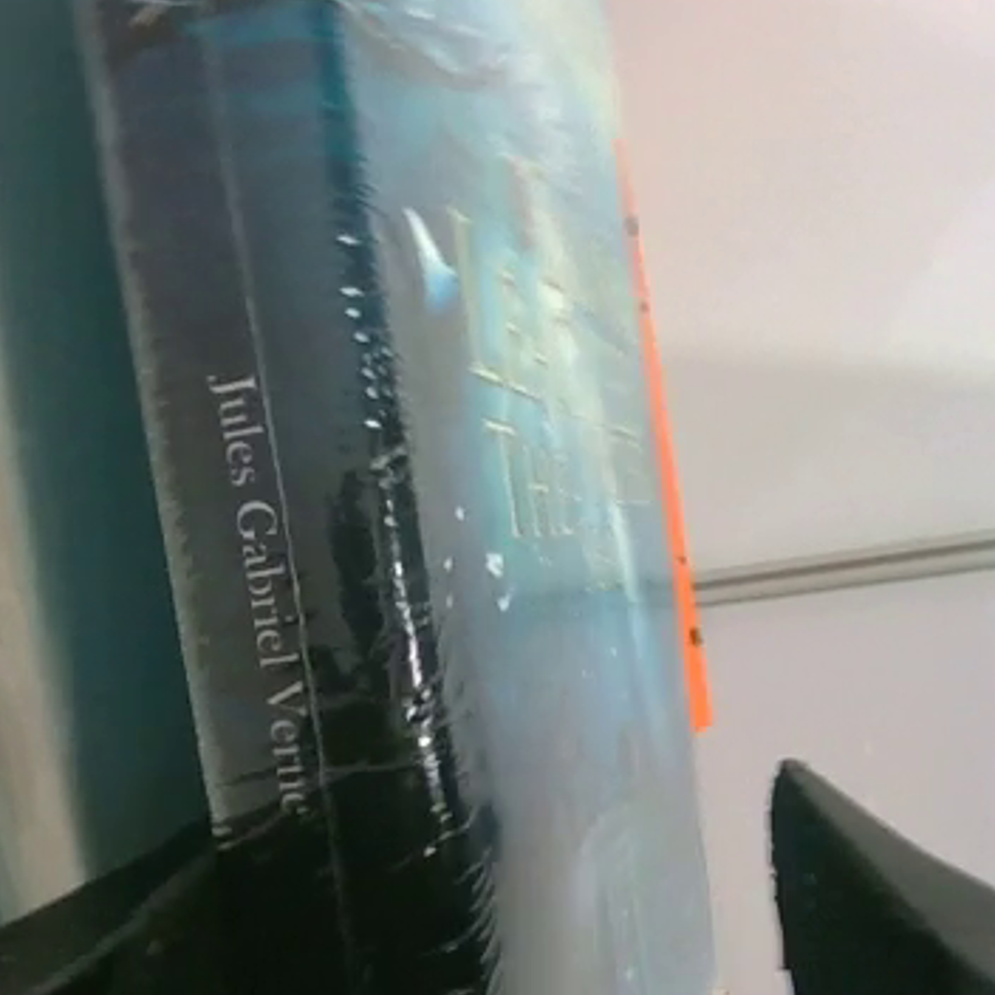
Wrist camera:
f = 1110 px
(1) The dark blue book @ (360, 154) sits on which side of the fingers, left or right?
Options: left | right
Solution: left
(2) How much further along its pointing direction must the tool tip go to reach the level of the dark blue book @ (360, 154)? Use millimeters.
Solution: 18 mm
